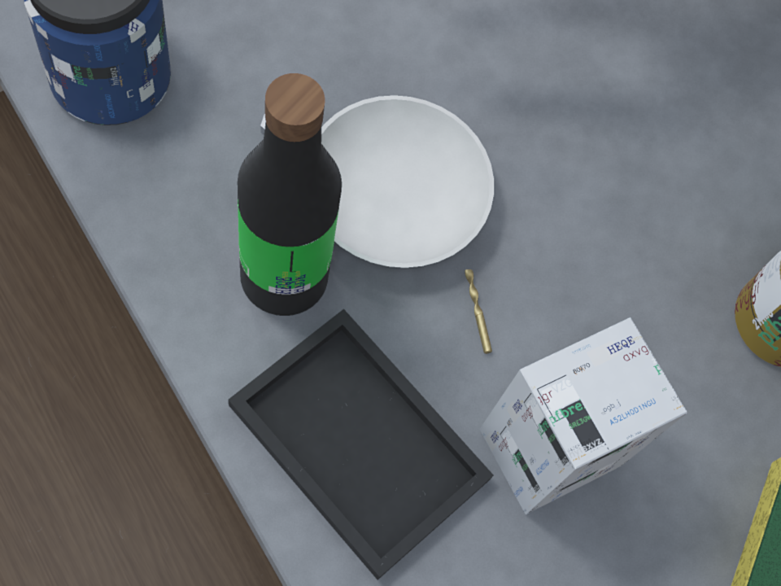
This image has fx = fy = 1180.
What is the depth value of the tray seen at (x=359, y=442)?
Answer: 76.4 cm from the camera.
Say the depth of pixel (x=482, y=157).
Answer: Looks like 81.9 cm.
How much further away from here is pixel (x=736, y=66) than pixel (x=286, y=86)?
Answer: 31.5 cm.
Can you measure the bottle seen at (x=288, y=202) to the tray seen at (x=359, y=442)?
Answer: The distance is about 19.0 cm.
80 cm — is the bottle seen at (x=288, y=202) closer than that to the camera? (yes/no)
Answer: yes
Could you estimate how far pixel (x=652, y=527) is from the camera?
Answer: About 76.7 cm.
In this picture, how far from the camera is pixel (x=474, y=14)?
Answer: Approximately 90.0 cm.
Quick one: depth of the box seen at (x=579, y=414)?
Answer: I'd say 65.3 cm.
